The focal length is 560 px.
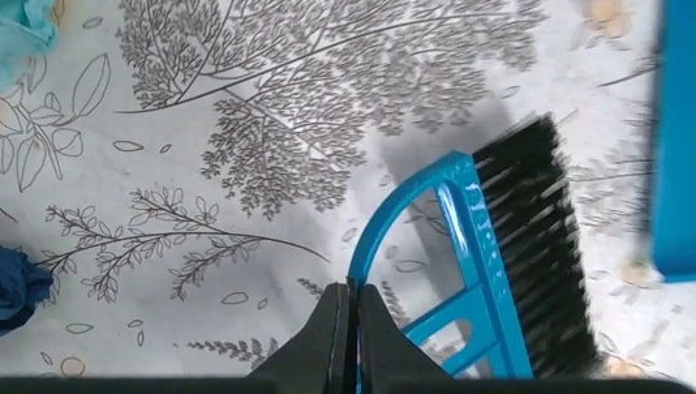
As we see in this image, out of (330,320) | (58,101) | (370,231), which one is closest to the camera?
(330,320)

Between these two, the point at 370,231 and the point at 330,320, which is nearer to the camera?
the point at 330,320

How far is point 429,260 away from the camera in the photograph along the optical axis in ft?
0.629

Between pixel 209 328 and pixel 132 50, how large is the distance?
92mm

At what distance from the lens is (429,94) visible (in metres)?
0.183

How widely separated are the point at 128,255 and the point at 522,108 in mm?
138

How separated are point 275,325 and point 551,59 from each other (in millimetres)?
128

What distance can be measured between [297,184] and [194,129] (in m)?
0.036

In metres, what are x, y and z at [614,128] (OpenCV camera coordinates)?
(0.092, -0.023, 0.190)

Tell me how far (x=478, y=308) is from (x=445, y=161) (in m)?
0.050

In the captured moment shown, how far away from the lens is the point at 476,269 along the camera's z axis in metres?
0.164

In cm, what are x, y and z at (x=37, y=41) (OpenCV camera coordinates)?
(-8.1, -4.1, 14.9)

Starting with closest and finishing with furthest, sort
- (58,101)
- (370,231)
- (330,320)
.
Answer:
(330,320) < (370,231) < (58,101)

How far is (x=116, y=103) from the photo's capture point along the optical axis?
175mm

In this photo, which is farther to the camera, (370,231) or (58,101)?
(58,101)

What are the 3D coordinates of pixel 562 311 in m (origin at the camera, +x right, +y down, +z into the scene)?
(0.071, 0.038, 0.181)

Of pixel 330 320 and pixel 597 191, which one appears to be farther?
pixel 597 191

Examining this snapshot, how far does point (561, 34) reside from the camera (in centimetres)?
18.4

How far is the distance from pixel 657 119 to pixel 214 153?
15.0 cm

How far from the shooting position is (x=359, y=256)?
0.475 ft

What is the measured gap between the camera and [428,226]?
190 mm

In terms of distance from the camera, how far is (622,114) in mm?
190

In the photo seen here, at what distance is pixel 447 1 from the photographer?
17.9 cm
